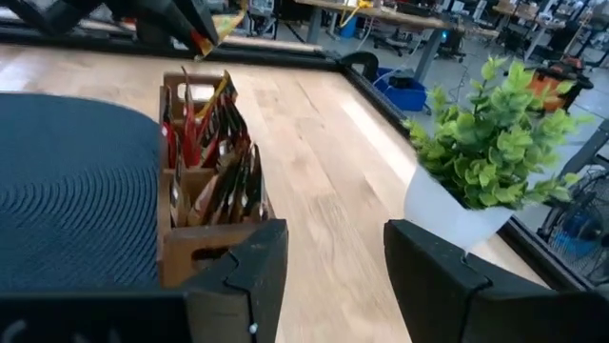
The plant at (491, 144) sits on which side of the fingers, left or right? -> Right, no doubt.
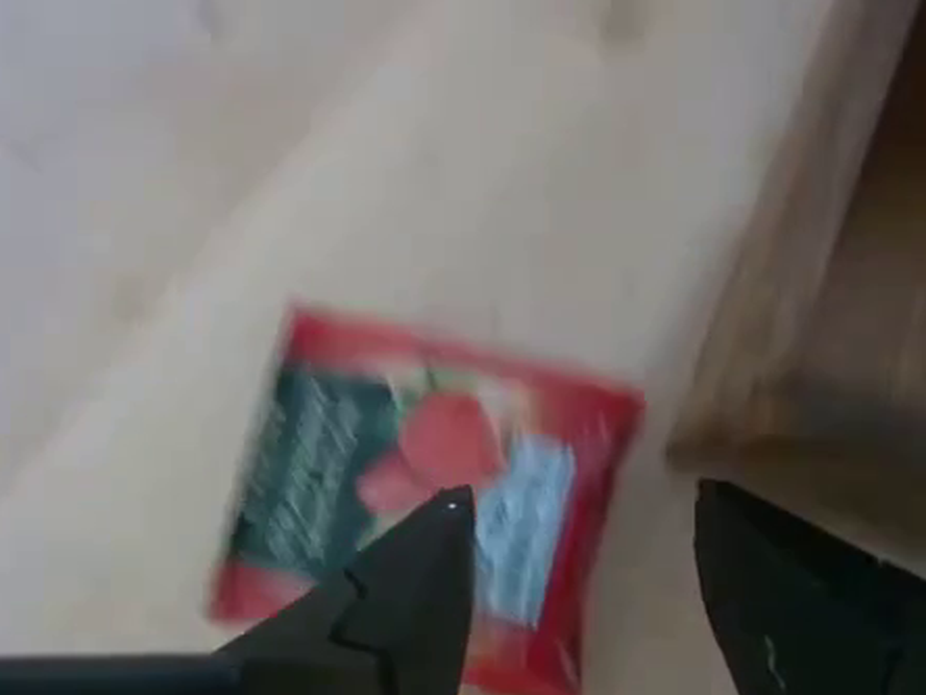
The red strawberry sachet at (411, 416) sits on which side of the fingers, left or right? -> Left, no doubt.
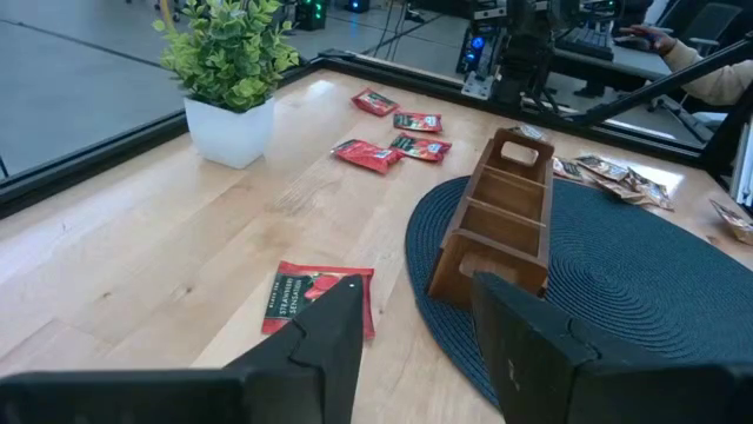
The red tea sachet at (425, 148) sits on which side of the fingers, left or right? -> Right, no doubt.
